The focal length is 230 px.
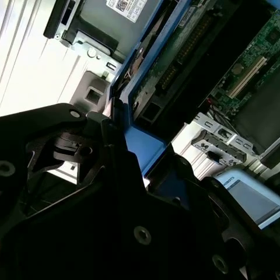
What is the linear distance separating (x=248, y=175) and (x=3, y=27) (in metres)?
0.588

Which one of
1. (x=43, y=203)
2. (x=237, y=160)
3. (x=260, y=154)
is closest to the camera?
(x=260, y=154)

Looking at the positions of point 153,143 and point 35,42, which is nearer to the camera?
point 153,143

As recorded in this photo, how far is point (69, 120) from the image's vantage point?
10.1 centimetres

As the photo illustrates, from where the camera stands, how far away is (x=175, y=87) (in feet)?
0.414

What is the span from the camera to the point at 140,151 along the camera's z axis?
0.441ft

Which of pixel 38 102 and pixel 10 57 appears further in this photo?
pixel 38 102

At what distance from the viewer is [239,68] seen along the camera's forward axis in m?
0.430

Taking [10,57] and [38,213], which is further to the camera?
[10,57]

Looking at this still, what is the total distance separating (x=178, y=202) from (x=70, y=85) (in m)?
0.400

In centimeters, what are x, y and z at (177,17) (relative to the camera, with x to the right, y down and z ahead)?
(2.2, -7.2, 13.8)

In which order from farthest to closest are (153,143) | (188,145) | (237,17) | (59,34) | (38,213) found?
(188,145)
(59,34)
(153,143)
(237,17)
(38,213)

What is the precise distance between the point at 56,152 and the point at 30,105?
415 mm

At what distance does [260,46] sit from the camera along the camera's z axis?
16.43 inches

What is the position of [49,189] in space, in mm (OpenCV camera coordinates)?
(-630, 343, 1557)

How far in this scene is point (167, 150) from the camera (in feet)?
0.457

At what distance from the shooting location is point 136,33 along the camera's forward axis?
26.5 cm

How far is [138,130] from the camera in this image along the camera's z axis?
0.423 feet

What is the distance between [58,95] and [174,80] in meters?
0.382

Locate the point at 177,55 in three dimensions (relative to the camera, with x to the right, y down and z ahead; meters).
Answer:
(0.020, -0.045, 0.124)

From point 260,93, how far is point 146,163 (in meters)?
0.392

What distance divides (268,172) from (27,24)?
61.2 cm

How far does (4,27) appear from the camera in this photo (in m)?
0.385
